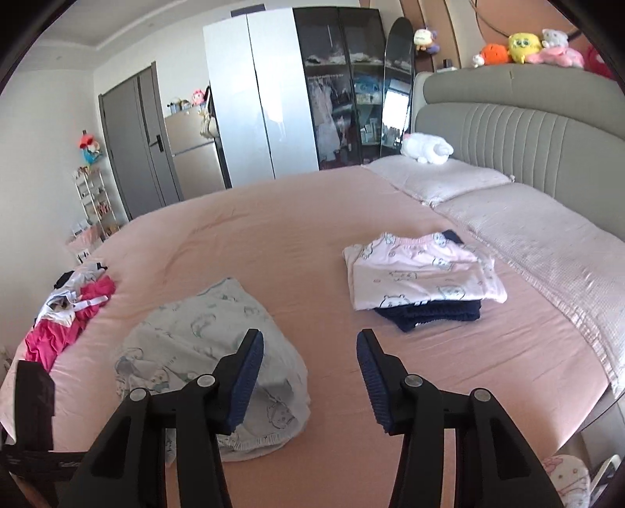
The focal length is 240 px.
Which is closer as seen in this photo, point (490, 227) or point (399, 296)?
point (399, 296)

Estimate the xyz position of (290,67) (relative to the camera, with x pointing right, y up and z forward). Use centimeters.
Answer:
(-18.3, 163.8, 145.1)

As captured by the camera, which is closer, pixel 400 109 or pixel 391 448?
pixel 391 448

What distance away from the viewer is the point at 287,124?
5.674 feet

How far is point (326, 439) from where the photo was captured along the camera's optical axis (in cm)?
20.7

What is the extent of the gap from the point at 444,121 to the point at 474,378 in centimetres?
122.4

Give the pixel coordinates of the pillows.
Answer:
(527,242)

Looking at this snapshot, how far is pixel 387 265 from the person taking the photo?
0.377m

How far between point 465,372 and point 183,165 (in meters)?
2.397

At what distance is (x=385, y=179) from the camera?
0.979m

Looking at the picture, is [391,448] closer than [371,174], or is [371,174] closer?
[391,448]

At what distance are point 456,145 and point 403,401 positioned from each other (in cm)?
121.5

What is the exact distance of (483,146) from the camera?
2.386 ft

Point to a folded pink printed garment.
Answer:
(422,274)

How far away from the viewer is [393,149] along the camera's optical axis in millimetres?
1924

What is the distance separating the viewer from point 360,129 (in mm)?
1845

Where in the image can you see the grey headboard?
(527, 129)

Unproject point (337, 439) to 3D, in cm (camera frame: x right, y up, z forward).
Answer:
(2.5, -17.5, 20.5)

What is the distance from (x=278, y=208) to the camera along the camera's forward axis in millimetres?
826

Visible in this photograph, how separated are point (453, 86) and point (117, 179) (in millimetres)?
3436

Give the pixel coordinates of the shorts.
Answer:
(202, 344)
